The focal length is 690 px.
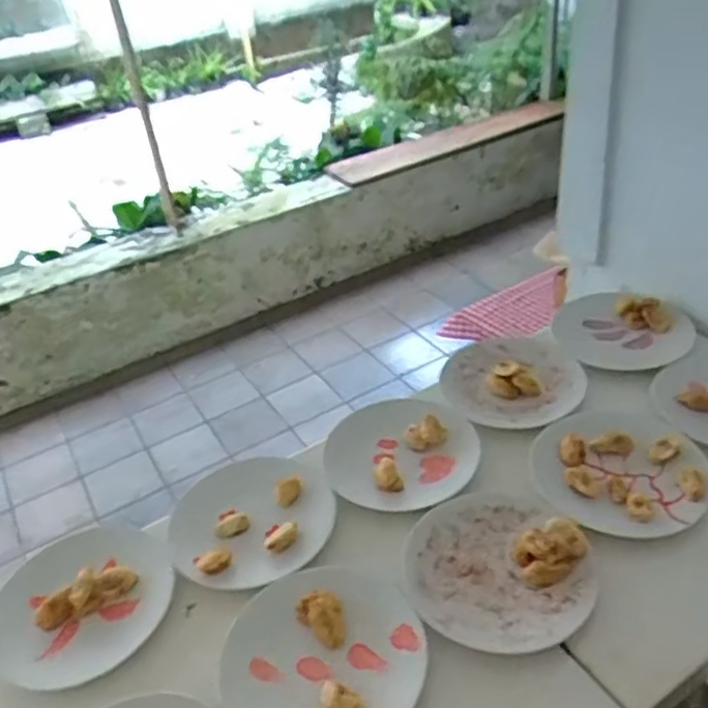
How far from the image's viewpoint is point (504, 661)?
25.93 inches

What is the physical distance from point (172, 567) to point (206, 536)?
0.245 ft

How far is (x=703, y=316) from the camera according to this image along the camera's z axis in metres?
0.966

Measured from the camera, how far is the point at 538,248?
154.8cm

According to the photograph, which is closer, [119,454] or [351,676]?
[351,676]

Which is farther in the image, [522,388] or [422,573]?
[522,388]

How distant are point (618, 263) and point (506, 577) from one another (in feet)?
1.903

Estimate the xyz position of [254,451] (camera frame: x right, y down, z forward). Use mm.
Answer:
(-293, 287, 2019)

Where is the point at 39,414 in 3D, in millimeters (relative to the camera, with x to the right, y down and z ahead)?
(-1027, 198, 2247)

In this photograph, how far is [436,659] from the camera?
2.186ft

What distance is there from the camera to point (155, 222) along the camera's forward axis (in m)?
2.612

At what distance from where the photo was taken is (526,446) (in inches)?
34.77

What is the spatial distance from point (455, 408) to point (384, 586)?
303 millimetres

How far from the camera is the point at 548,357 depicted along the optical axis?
1.030 metres

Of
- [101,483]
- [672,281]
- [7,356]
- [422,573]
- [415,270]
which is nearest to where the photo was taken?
[422,573]

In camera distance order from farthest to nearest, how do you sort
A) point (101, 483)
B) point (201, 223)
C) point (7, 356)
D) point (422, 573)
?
point (201, 223)
point (7, 356)
point (101, 483)
point (422, 573)

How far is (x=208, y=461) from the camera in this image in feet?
6.621

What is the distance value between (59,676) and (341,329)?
184.7 cm

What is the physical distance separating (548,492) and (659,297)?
0.398 meters

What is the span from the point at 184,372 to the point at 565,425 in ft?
5.841

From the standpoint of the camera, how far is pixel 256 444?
2045 mm

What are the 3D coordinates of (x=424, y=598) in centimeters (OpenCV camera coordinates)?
(7.4, 25.4, 71.4)
